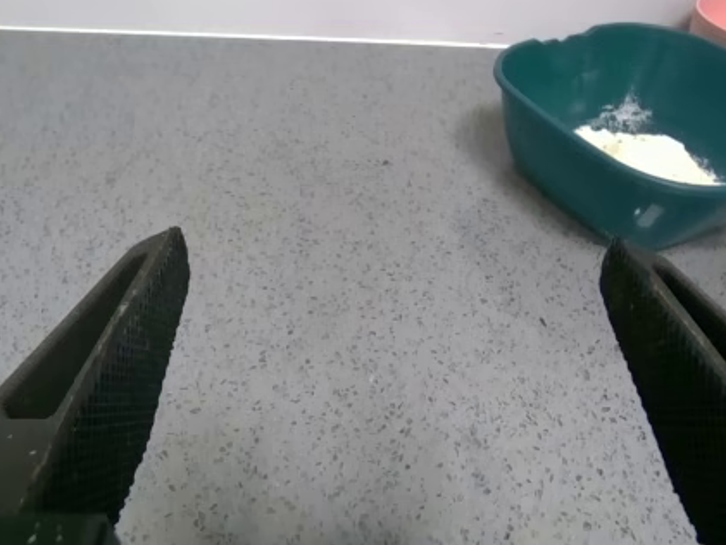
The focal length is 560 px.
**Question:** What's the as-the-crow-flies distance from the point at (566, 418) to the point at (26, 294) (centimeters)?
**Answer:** 32.9 cm.

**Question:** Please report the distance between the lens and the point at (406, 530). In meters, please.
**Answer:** 0.254 m.

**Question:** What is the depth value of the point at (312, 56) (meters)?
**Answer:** 0.588 m.

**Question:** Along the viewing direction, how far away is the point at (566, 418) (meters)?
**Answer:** 0.300 m.

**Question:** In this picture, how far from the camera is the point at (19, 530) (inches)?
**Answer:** 2.3 in.

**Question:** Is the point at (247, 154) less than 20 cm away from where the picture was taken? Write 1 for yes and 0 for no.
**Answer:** 0

